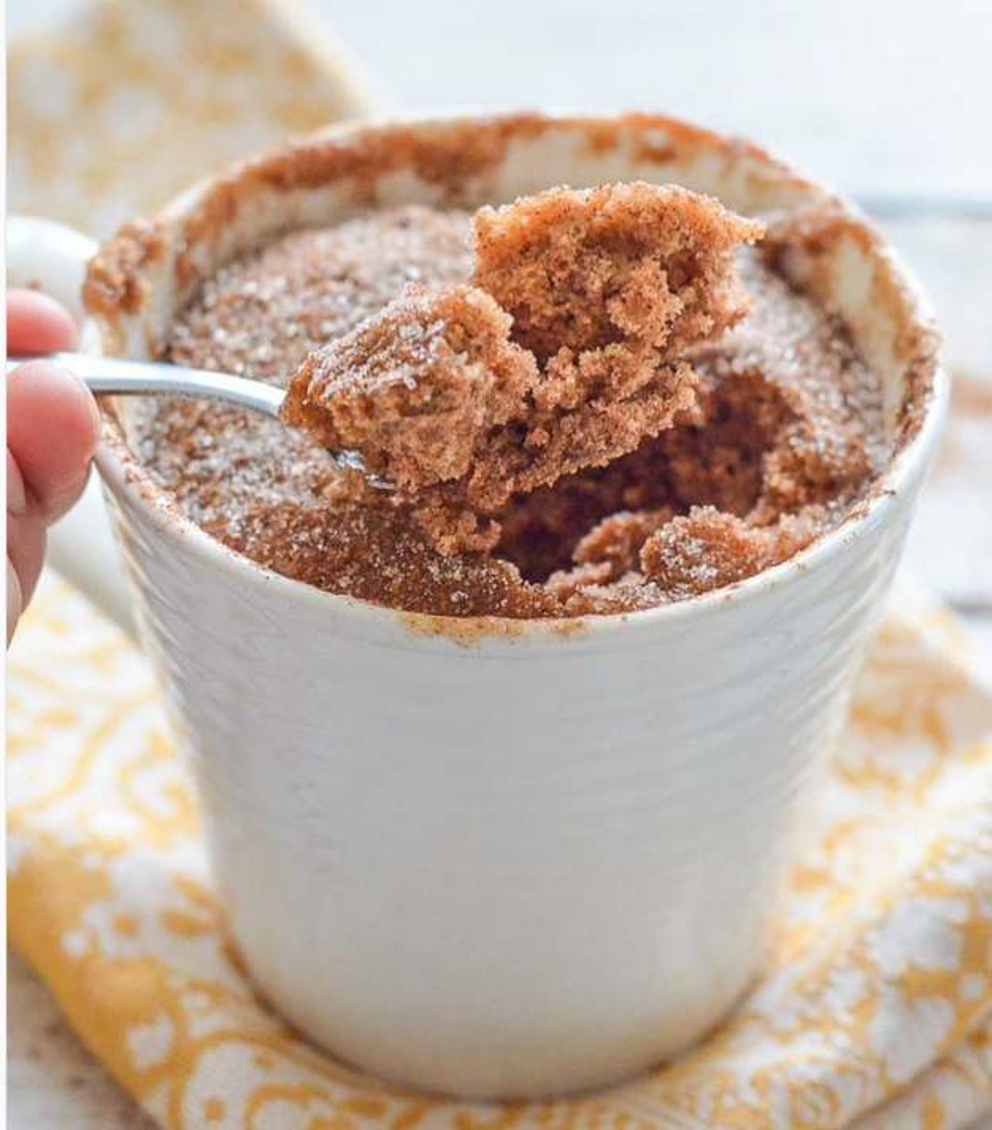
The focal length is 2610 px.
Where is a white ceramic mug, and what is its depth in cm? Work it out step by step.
Location: (505, 741)
Endpoints: (481, 1091), (537, 122)
Span in the image = sqrt((537 - 481)^2 + (1091 - 122)^2) = 971 px
True span: about 10.9 cm
Distance = focal length * true span / span in the image = 2610 * 10.9 / 971 = 29.3 cm
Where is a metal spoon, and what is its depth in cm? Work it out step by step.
Location: (184, 391)
Endpoints: (7, 359), (391, 483)
Span in the image = sqrt((391 - 7)^2 + (483 - 359)^2) = 404 px
True span: about 4.5 cm
Distance = focal length * true span / span in the image = 2610 * 4.5 / 404 = 29.1 cm
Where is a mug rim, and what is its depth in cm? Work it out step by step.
Location: (584, 624)
Endpoints: (108, 484), (946, 402)
Span in the image = sqrt((946 - 108)^2 + (484 - 402)^2) = 842 px
True span: about 8.8 cm
Distance = focal length * true span / span in the image = 2610 * 8.8 / 842 = 27.3 cm
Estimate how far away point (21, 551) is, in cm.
29.4
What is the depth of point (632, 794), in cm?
28.4
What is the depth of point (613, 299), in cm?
27.1
